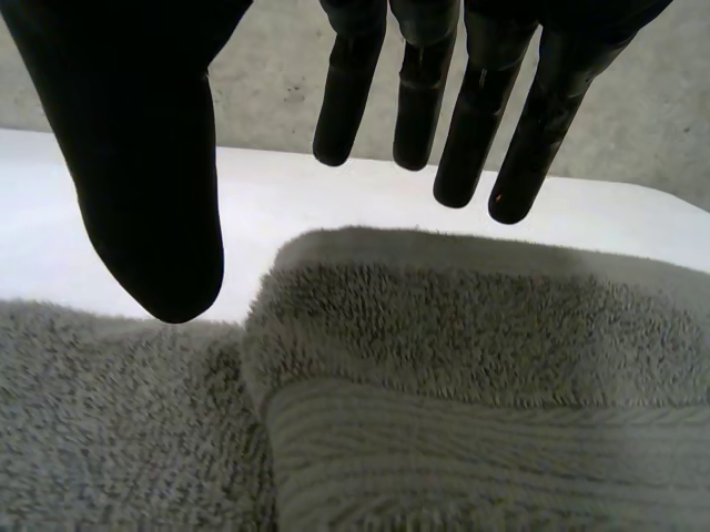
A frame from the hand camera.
* **range point 257,81 to point 279,115 (centimeters):** 4.6
* **depth of point 222,109 (centimeters):** 54.3
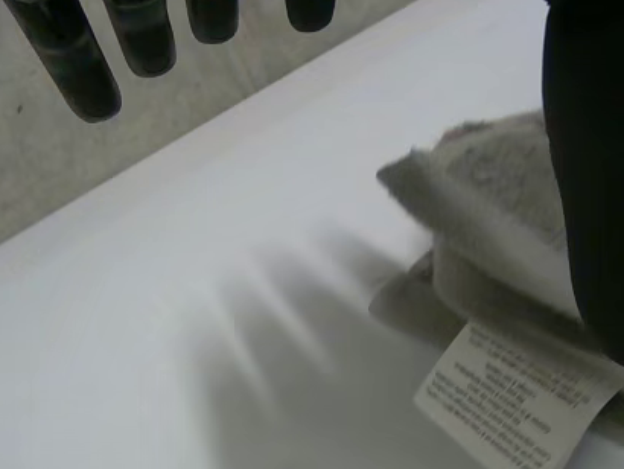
* **range point 335,245 to point 283,239 (centimeters):** 4.4
* **depth of point 283,239 (centimeters):** 38.6
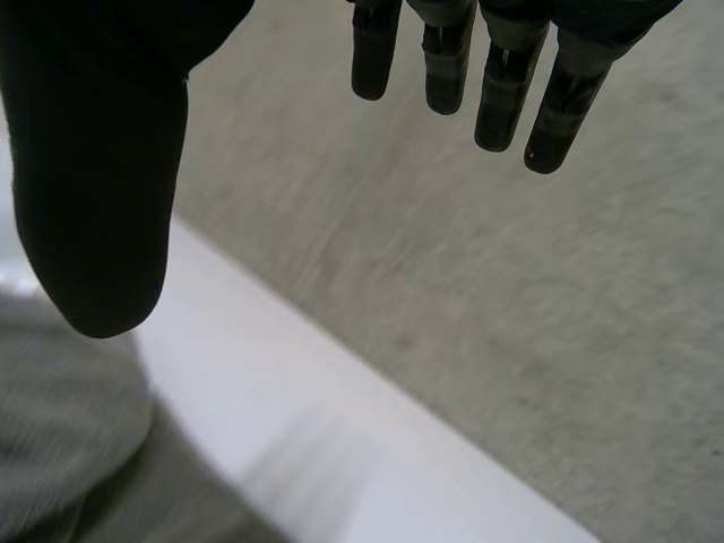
* **range point 287,59 to point 569,329 (centimeters):** 61.7
* **depth of point 481,284 (centimeters):** 68.0
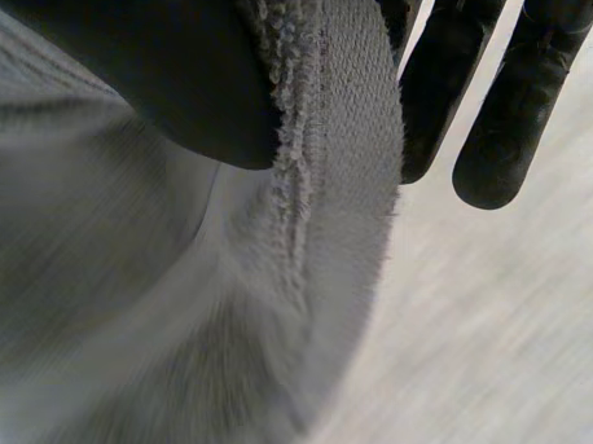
* **range point 509,374 to point 477,432 (centimeters):** 7.0
* **depth of point 438,422 (centimeters):** 54.2
